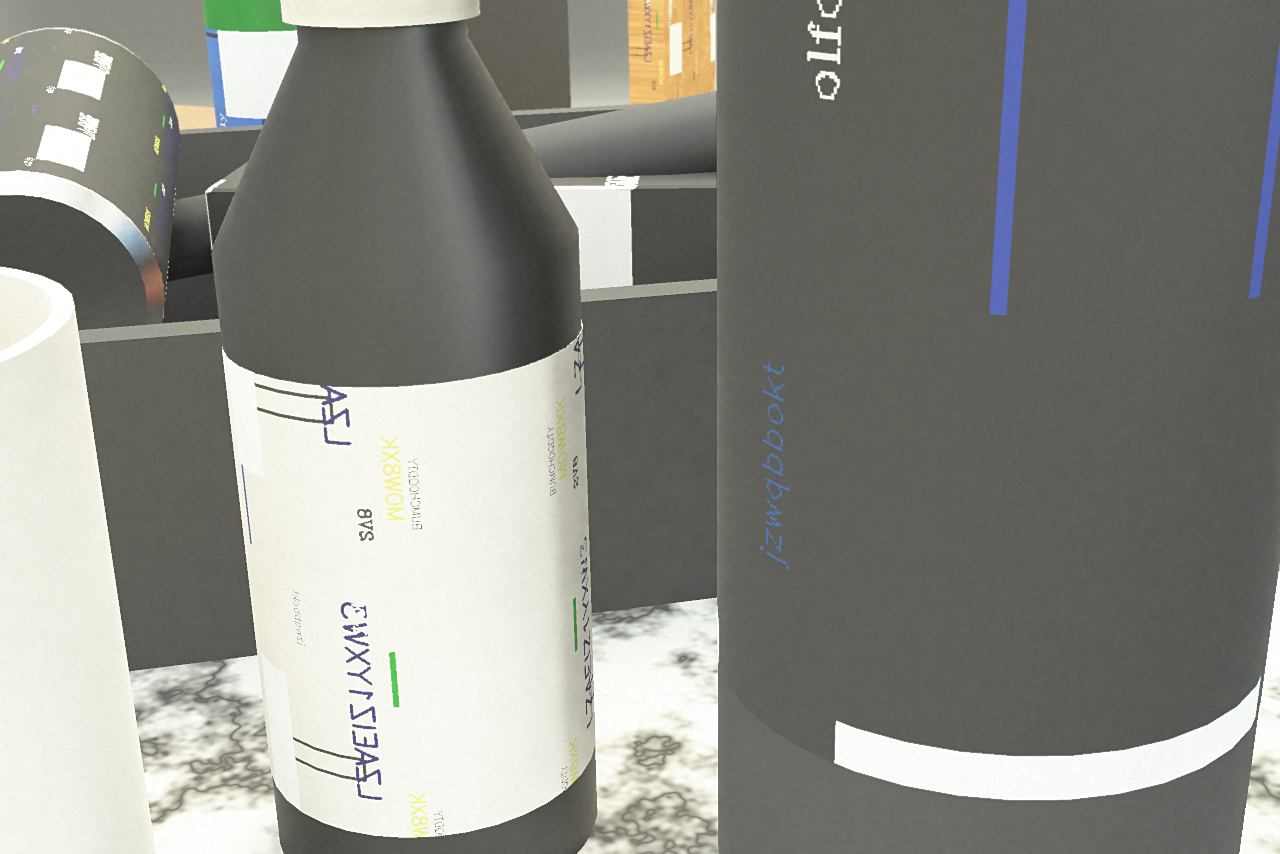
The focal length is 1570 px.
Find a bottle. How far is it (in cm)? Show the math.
Pixel: (410, 448)
Edge pixels: (232, 433), (584, 421)
Size in the image = √((584 − 232)² + (433 − 421)²) = 352 px
Real size ≈ 5.6 cm
Distance = focal length × real size ÷ size in the image = 1570 × 5.6 ÷ 352 = 25.0 cm
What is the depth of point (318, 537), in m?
0.243
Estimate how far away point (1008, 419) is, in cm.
20.3
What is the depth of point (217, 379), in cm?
32.7
